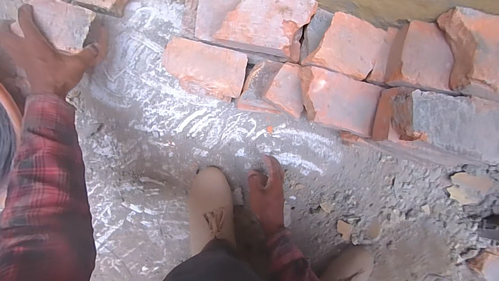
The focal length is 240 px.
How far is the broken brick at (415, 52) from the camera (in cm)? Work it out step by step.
Endpoints: (419, 21), (419, 88)
Actual size ≈ 10.4 cm
Size in pixels = 88 - 21 = 67 px
Distance from the camera = focal length · actual size / size in pixels = 240 · 10.4 / 67 = 37.3 cm
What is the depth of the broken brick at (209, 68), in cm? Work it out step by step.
Endpoints: (162, 59), (244, 79)
Actual size ≈ 16.8 cm
Size in pixels = √((244 - 162)² + (79 - 59)²) = 84 px
Distance from the camera = focal length · actual size / size in pixels = 240 · 16.8 / 84 = 48.0 cm
